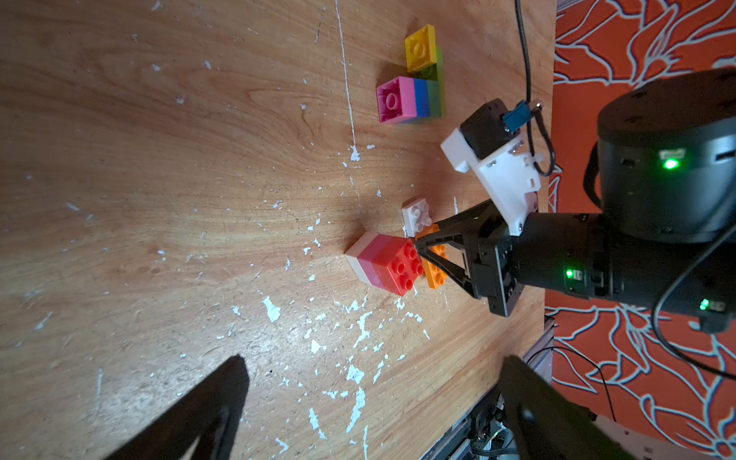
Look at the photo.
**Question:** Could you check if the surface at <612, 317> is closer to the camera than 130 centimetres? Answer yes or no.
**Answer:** Yes.

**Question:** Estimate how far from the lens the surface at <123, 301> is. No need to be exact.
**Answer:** Approximately 14 centimetres.

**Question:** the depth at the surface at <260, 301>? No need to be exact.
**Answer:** Approximately 19 centimetres.

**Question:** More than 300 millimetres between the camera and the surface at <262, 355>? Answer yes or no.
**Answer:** No.

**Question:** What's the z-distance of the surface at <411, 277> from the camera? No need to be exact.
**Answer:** Approximately 21 centimetres.

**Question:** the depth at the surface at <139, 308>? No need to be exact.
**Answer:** Approximately 15 centimetres.

